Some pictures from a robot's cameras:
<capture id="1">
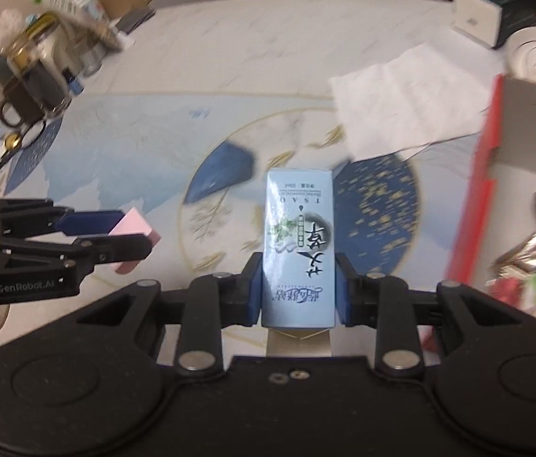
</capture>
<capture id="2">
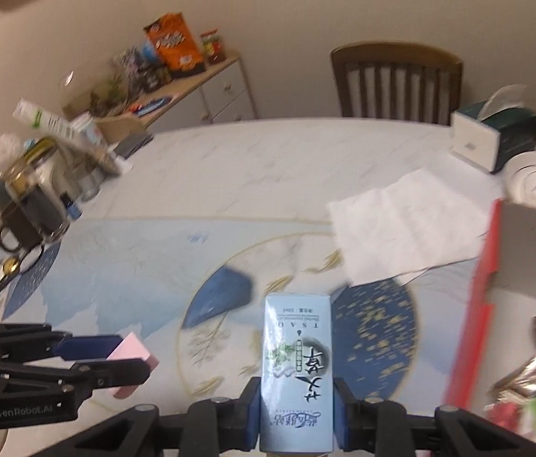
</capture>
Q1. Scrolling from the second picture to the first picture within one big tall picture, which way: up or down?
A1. down

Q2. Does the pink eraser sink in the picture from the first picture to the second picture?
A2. yes

